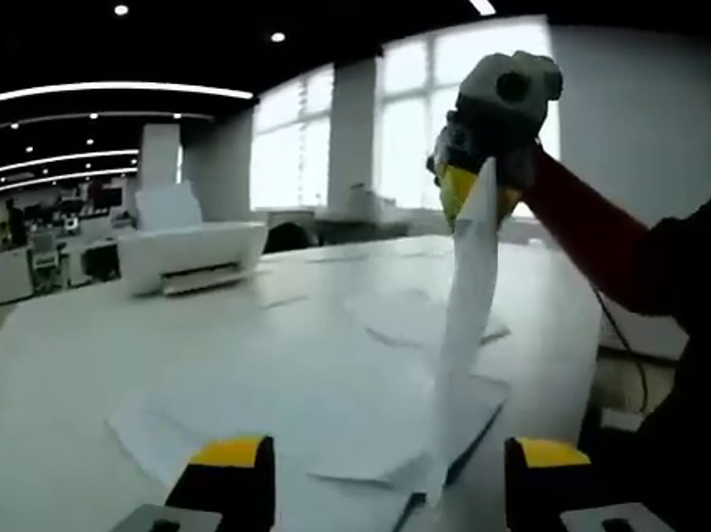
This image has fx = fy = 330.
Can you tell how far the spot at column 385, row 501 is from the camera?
180 mm

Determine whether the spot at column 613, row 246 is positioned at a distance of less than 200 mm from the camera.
no

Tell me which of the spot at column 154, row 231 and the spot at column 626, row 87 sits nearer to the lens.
the spot at column 154, row 231

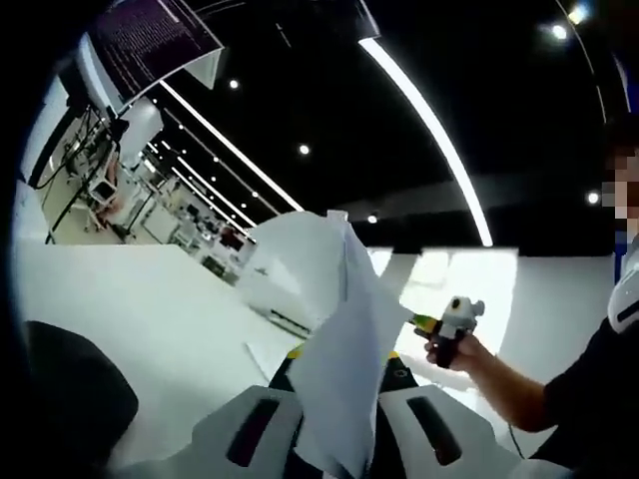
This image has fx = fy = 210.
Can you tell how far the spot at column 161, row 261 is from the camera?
371 mm

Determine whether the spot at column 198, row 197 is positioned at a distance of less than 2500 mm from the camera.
no

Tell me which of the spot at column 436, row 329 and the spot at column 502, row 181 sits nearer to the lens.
the spot at column 436, row 329

